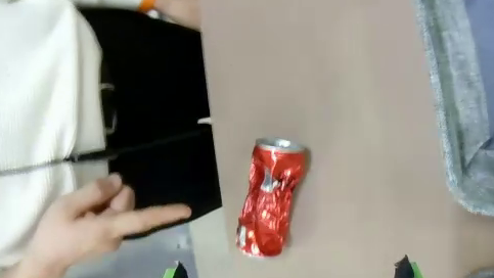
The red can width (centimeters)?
approximately 4.6 centimeters
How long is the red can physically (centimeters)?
approximately 12.8 centimeters
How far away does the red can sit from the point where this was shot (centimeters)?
approximately 35.9 centimeters
